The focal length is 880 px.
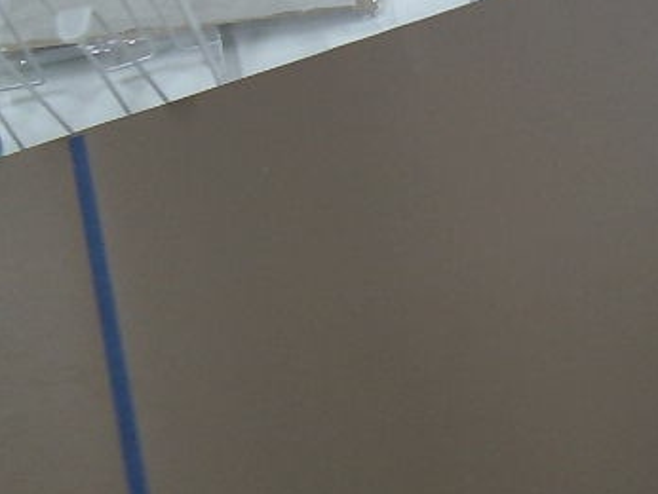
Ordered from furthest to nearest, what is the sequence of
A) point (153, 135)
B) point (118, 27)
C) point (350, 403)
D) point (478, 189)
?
point (118, 27), point (153, 135), point (478, 189), point (350, 403)

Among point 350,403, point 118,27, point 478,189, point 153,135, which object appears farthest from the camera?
point 118,27

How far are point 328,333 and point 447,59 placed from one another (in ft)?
0.607

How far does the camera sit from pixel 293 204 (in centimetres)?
52.0

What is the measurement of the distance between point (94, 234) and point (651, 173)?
1.060 feet

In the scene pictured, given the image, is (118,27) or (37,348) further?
(118,27)

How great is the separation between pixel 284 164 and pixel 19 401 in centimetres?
19.8

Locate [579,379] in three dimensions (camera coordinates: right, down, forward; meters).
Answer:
(0.130, 0.069, 0.449)

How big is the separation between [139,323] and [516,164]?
231 millimetres

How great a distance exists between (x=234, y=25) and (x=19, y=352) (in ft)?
0.981

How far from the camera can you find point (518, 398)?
451 millimetres

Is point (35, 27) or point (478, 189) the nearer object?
point (478, 189)

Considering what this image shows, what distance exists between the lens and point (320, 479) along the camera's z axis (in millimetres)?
454

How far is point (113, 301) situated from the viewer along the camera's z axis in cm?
51.6

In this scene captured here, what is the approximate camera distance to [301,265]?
50.4 centimetres

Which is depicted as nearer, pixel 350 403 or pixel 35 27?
pixel 350 403

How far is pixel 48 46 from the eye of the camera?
0.691 meters

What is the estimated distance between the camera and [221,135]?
1.792 ft

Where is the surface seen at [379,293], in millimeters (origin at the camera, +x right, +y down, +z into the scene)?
(28, 26, 489)

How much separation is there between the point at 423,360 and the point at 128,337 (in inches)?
6.52

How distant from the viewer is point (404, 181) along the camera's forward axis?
0.513m

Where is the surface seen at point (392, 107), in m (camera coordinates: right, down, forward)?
(0.038, -0.083, 0.533)

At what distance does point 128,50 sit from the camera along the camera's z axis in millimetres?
666
